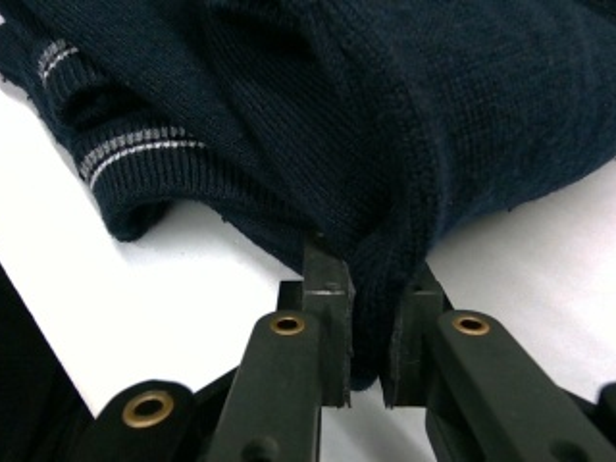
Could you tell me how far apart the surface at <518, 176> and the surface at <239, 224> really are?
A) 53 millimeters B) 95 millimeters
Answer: B
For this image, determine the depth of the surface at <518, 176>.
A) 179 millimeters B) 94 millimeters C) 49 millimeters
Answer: B
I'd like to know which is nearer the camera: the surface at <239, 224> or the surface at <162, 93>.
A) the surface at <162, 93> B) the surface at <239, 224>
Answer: A
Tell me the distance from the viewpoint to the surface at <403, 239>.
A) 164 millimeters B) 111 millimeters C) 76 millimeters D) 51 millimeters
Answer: C
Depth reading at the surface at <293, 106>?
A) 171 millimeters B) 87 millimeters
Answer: B
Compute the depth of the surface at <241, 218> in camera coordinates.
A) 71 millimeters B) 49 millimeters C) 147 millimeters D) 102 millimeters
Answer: C
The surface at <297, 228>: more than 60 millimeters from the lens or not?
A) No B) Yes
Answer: B
